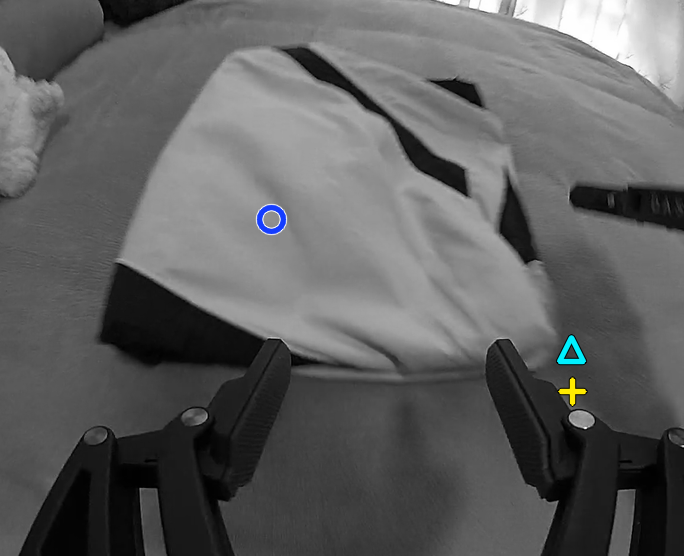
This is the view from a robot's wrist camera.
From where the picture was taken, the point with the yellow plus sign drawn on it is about 8.0 inches away.
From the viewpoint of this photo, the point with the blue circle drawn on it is 8.8 inches away.
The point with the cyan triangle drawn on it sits 8.8 inches from the camera.
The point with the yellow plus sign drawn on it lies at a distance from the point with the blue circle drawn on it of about 9.0 inches.
